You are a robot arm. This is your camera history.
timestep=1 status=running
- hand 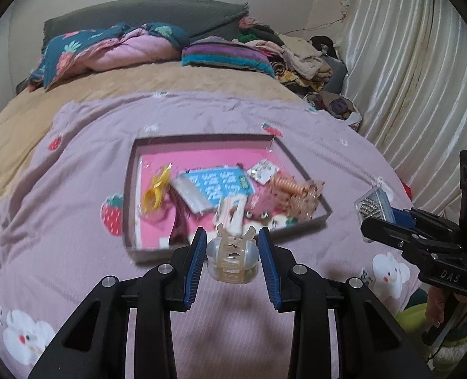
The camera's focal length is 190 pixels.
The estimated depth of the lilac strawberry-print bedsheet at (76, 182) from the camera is 10 inches.
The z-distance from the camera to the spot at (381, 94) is 43 inches.
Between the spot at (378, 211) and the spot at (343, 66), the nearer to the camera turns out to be the spot at (378, 211).
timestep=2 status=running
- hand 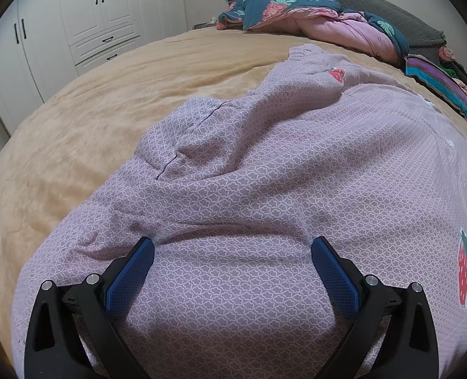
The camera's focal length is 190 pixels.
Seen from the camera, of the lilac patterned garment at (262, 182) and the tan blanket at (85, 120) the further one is the tan blanket.
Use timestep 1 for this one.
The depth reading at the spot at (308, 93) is 61 inches.
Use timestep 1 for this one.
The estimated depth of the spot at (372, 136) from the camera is 50 inches.
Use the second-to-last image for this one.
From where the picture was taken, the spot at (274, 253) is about 4 inches away.
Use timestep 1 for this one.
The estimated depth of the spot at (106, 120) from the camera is 15 inches.
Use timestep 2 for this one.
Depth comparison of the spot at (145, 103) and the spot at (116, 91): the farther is the spot at (116, 91).
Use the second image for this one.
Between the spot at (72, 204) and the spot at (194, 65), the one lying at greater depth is the spot at (194, 65).
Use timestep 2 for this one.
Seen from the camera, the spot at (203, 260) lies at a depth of 4 inches.
